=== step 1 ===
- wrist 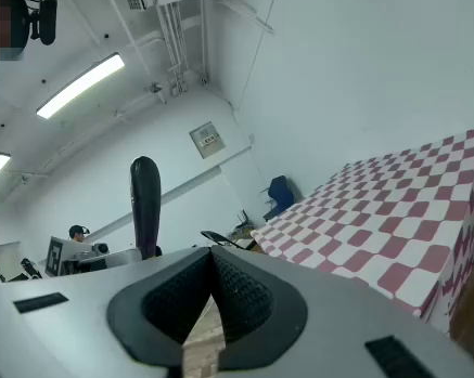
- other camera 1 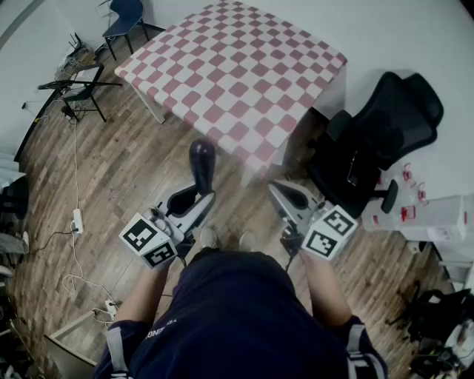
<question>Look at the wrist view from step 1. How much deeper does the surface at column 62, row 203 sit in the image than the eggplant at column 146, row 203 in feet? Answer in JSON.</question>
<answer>{"estimate_ft": 6.7}</answer>
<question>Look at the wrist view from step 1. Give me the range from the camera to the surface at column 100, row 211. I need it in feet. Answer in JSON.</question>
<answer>{"estimate_ft": 7.9}</answer>
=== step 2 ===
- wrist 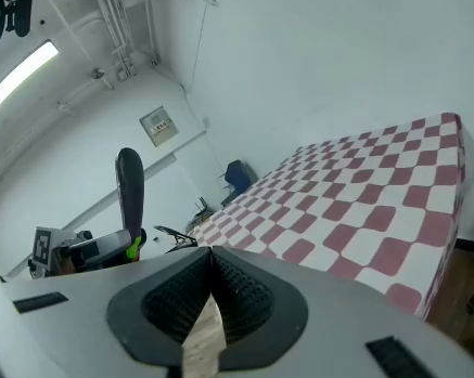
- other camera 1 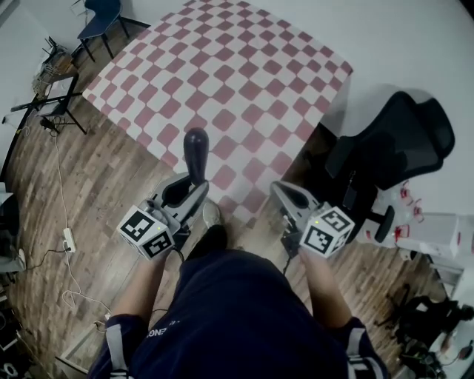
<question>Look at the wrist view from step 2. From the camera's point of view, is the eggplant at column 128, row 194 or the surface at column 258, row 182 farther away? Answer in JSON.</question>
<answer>{"estimate": "surface at column 258, row 182"}</answer>
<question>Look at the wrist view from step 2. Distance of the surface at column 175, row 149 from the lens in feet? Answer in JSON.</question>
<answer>{"estimate_ft": 8.1}</answer>
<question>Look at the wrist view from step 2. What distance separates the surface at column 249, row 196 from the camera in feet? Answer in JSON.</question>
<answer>{"estimate_ft": 3.3}</answer>
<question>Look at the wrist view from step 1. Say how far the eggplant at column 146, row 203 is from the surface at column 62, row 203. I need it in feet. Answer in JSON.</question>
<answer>{"estimate_ft": 12.8}</answer>
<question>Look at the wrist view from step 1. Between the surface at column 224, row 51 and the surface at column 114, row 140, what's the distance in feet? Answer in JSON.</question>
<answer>{"estimate_ft": 8.0}</answer>
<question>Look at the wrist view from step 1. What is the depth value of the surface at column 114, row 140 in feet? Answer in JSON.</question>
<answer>{"estimate_ft": 7.9}</answer>
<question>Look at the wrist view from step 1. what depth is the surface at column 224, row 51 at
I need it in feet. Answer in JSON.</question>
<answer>{"estimate_ft": 5.8}</answer>
